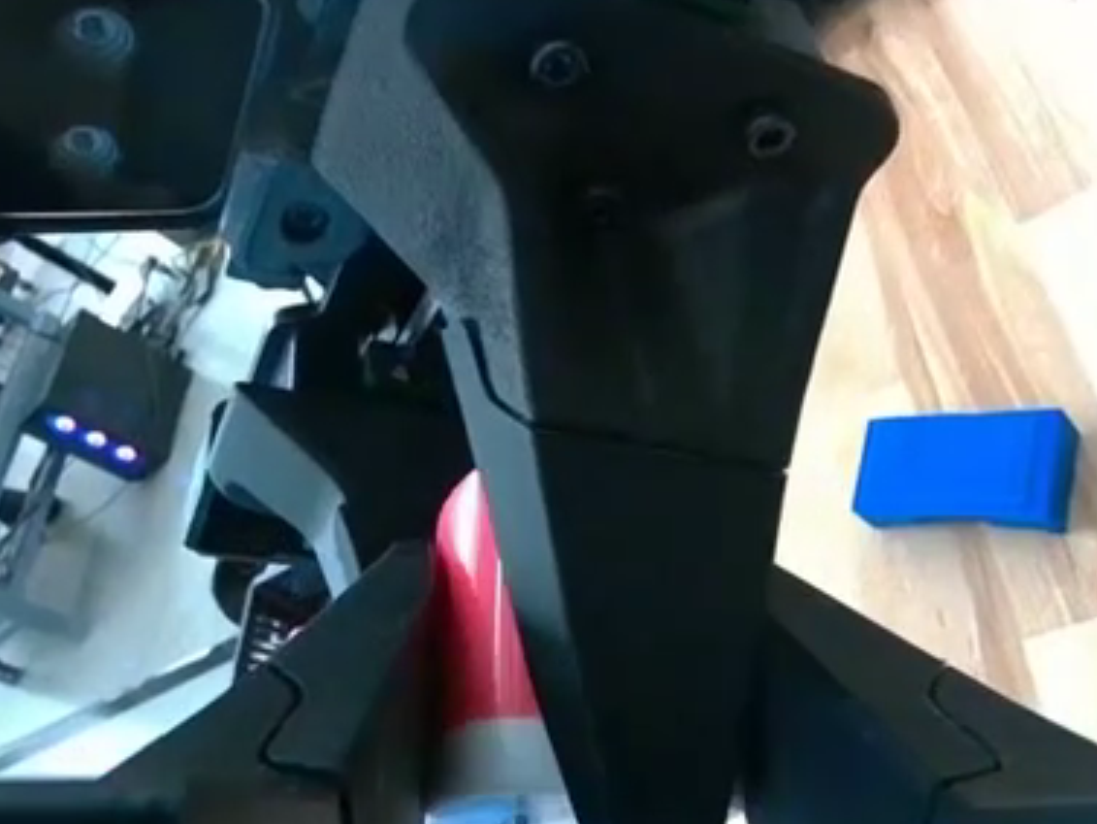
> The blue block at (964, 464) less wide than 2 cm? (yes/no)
No
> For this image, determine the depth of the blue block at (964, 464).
~29.0 cm
